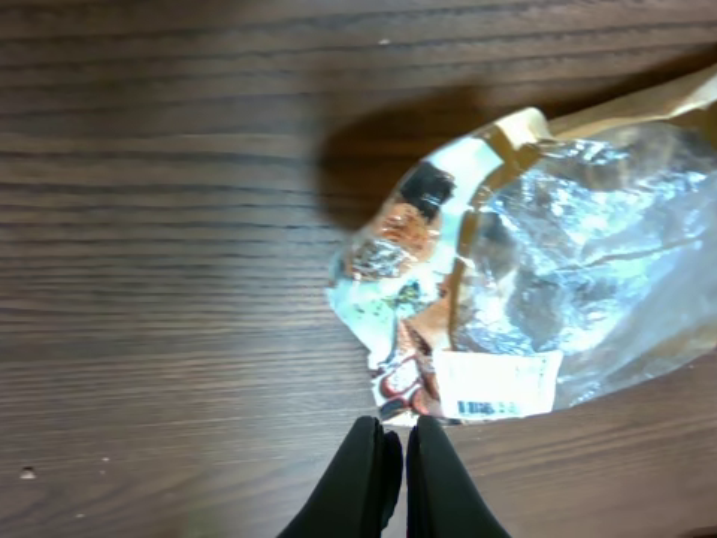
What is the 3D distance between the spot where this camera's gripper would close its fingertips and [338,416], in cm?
12.1

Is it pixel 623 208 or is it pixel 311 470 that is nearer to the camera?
pixel 623 208

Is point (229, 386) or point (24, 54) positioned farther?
point (229, 386)

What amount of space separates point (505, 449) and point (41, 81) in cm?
24.4

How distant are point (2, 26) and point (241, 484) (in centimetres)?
20.3

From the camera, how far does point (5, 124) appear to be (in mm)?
120

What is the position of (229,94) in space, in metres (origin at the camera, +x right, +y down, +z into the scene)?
(-0.032, -0.043, 0.122)

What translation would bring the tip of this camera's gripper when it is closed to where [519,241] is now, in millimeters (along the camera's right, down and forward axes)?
(38, -41, 29)

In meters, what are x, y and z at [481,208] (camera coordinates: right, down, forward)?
(0.030, -0.015, 0.118)

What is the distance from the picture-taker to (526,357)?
15.1cm

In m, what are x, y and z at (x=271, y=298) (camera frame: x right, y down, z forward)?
(-0.029, 0.010, 0.164)

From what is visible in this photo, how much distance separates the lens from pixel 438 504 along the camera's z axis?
0.061 m

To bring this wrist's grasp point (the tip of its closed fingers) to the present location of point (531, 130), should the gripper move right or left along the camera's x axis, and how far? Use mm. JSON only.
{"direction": "right", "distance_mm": 36}

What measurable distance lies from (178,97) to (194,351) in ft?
0.301

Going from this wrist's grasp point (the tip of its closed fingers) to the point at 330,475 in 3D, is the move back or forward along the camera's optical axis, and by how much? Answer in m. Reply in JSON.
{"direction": "back", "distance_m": 0.026}

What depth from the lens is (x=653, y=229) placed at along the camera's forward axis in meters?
0.130

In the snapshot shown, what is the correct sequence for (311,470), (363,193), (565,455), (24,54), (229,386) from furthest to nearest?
(565,455) → (311,470) → (229,386) → (363,193) → (24,54)

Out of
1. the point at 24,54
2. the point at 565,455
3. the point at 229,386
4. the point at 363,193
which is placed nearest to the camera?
the point at 24,54

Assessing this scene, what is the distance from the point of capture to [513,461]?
0.258 m

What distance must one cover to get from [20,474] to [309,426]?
0.398 feet

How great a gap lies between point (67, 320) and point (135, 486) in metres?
0.105

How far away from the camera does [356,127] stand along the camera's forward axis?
0.429 feet

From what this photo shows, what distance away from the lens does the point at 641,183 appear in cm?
11.9

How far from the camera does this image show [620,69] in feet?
0.419

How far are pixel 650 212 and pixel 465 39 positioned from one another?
6.7 centimetres

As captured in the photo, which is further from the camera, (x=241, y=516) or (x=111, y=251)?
(x=241, y=516)

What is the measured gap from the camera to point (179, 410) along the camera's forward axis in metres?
0.196
